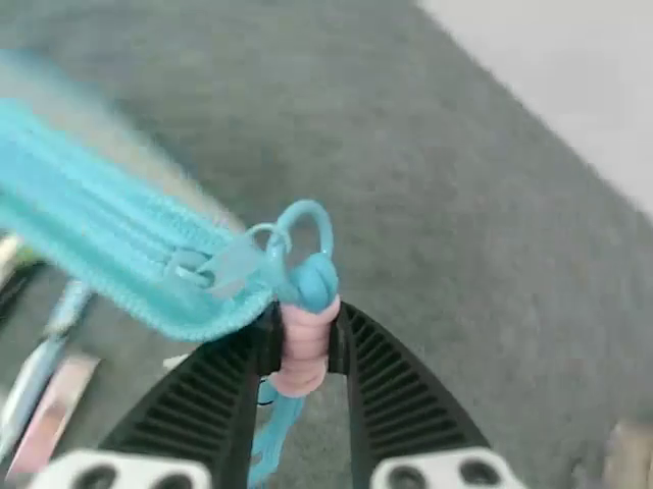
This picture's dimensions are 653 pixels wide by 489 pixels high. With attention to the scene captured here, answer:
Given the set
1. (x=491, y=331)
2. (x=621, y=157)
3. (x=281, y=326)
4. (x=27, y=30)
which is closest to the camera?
(x=281, y=326)

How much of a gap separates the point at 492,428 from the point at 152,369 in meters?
0.256

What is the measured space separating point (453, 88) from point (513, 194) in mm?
103

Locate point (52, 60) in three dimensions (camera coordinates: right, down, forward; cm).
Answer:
(-17.0, -11.1, 27.6)

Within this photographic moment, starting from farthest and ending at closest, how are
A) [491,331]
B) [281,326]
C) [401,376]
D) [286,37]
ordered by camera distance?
[491,331] > [286,37] > [281,326] > [401,376]

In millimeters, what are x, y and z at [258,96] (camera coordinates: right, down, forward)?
(-54, -104, 321)

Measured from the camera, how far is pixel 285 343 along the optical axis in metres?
0.126

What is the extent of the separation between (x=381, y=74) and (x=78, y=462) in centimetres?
34.0

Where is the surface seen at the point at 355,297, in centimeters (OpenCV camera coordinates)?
(1.4, 3.8, 33.1)

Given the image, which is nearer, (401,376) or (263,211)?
(401,376)

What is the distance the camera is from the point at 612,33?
1.095 feet

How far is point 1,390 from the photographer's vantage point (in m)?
0.251

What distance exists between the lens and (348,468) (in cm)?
31.5

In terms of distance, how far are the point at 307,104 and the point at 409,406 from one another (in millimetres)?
279

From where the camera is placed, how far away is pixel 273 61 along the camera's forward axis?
1.076 ft

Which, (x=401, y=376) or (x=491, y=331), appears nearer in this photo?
(x=401, y=376)

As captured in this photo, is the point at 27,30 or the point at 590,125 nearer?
the point at 27,30

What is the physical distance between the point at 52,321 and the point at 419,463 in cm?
25.5

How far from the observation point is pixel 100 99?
28.4cm

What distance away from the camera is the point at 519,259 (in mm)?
389

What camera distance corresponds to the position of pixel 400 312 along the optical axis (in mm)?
344

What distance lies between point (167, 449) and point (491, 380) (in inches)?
13.03

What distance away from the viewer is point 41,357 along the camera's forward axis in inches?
9.99
